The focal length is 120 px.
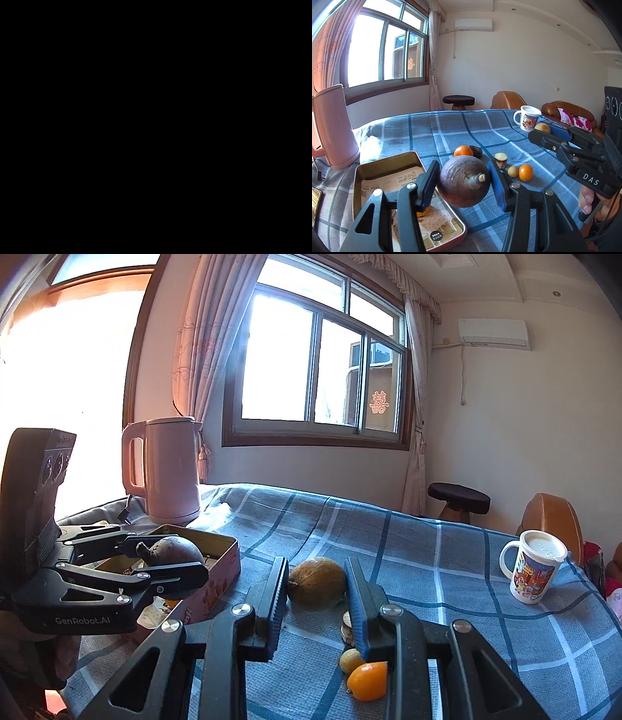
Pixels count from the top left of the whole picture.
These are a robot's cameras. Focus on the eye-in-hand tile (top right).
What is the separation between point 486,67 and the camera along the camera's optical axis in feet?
7.128

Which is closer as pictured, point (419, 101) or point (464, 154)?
point (464, 154)

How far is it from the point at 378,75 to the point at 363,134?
1.182 meters

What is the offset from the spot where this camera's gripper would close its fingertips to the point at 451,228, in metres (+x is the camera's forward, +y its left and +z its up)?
(0.003, 0.018, -0.109)

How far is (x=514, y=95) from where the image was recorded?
141.2 centimetres

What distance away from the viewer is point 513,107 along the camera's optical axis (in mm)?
1282

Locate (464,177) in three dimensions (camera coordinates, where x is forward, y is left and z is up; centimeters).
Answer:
(8.9, 0.0, -3.5)

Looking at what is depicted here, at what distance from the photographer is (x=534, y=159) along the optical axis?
285mm

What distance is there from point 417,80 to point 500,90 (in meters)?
1.677

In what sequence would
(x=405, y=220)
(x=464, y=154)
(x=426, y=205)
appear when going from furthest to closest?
(x=464, y=154), (x=426, y=205), (x=405, y=220)

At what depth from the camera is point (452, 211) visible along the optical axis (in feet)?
0.414

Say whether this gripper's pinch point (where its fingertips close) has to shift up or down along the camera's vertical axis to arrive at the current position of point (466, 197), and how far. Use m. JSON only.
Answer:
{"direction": "down", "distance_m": 0.018}

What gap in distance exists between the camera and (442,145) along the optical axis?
1.138ft

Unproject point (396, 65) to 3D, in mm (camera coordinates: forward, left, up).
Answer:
(1317, 965, 969)

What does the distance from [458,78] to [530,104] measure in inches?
66.01

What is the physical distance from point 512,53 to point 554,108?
4.740 feet

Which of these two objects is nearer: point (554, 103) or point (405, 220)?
point (405, 220)

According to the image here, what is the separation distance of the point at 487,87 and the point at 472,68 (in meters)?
0.533

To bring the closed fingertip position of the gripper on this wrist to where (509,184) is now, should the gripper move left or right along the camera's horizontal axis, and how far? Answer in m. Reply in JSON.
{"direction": "right", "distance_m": 0.034}

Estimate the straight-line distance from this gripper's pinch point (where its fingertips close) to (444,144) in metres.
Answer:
0.225

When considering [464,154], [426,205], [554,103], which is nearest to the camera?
[426,205]

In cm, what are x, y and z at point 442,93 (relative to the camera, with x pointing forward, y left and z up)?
(252.8, 47.7, 88.3)

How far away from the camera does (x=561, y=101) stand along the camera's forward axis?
2.014 metres

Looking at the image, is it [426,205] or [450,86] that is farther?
[450,86]

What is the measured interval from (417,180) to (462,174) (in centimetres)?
3.7

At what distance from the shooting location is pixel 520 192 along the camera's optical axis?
0.067 meters

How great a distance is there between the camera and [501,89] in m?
2.310
